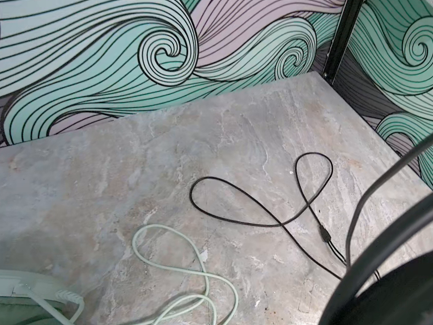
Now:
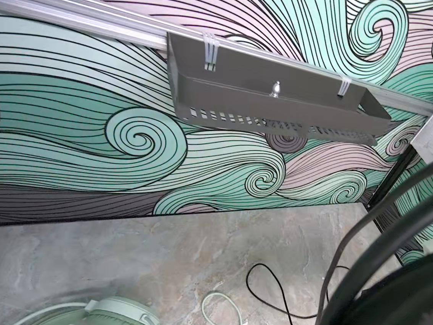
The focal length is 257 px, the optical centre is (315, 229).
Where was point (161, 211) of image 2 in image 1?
[19, 135]
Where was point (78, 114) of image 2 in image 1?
out of view
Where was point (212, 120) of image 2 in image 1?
out of view
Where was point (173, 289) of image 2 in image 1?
[81, 238]
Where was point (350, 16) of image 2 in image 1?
out of view
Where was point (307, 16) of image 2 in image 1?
out of view
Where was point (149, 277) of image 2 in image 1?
[34, 233]
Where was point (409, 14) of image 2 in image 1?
out of view
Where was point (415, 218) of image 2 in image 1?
moved
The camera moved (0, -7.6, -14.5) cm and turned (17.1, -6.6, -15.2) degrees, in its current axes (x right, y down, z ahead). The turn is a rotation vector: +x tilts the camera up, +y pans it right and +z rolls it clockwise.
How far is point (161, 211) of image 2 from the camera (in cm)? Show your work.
Match in image 1: (19, 135)
Lens distortion: small, but non-square pixels can throw off triangulation
Estimated depth ≈ 65.8 cm
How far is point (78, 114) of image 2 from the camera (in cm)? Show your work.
Match in image 1: out of view, so can't triangulate
Estimated depth ≈ 44.2 cm
